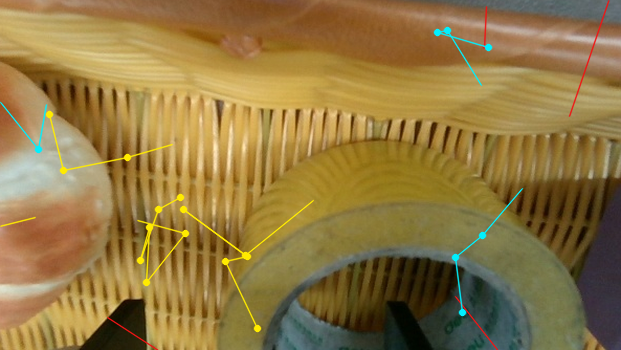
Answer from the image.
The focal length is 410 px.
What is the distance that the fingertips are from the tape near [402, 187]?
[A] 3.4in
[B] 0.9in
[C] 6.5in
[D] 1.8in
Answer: A
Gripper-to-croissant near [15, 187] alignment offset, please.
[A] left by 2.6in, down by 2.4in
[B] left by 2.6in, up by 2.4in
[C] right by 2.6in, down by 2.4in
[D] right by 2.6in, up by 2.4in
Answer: B
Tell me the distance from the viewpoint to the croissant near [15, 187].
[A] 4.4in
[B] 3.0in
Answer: A
